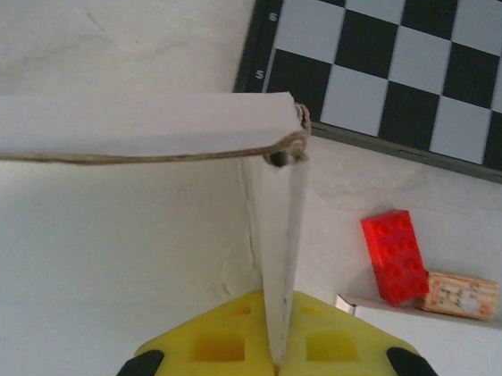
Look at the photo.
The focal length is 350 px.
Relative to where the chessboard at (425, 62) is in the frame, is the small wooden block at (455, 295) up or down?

down

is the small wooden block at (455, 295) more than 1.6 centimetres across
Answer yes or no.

yes

